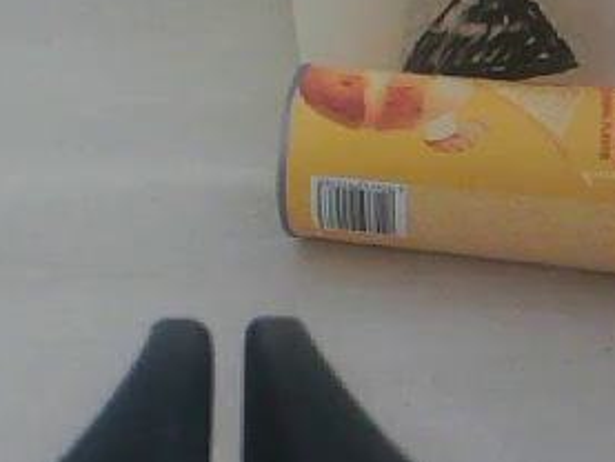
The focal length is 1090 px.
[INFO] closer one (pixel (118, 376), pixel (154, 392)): Pixel (154, 392).
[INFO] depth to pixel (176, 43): 59.1 cm.
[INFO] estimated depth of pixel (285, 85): 55.1 cm.
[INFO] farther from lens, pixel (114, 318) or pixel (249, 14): Pixel (249, 14).
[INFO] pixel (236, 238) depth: 45.3 cm.
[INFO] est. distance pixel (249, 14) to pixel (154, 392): 53.7 cm.
